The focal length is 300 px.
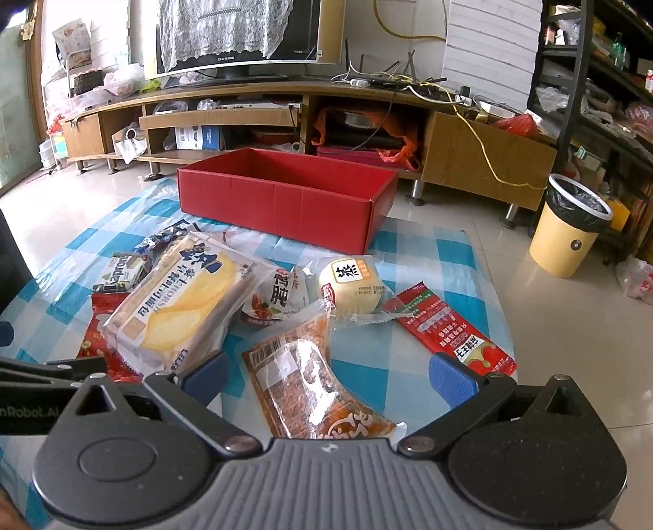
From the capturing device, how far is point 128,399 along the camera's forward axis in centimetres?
6.9

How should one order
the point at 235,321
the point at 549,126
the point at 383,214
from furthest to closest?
the point at 549,126 → the point at 383,214 → the point at 235,321

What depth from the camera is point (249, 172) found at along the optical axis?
1.733ft

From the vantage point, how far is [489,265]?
0.83 m

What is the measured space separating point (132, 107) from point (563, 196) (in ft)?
6.34

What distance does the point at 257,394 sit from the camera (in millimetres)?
222

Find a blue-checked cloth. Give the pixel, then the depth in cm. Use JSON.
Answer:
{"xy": [412, 261], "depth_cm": 36.4}

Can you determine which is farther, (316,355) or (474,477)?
(316,355)

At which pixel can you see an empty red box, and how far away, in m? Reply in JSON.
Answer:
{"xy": [285, 191], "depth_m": 0.337}

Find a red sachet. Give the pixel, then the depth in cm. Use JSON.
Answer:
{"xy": [449, 330], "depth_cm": 27.1}

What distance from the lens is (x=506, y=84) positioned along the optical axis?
893mm

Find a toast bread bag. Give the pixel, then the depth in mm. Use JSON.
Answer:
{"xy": [183, 301], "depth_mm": 225}

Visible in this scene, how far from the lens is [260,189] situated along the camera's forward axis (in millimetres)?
348

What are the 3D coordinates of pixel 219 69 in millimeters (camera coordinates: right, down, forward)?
(-503, -983, 1071)

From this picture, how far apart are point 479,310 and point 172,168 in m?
1.38

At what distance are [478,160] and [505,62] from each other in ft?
1.90

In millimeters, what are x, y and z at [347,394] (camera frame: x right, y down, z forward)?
(12, 73, 192)

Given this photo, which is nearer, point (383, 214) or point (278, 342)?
point (278, 342)

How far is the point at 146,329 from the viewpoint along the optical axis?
205 millimetres

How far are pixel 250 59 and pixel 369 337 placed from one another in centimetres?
117.8

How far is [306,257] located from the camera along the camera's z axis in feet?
1.16
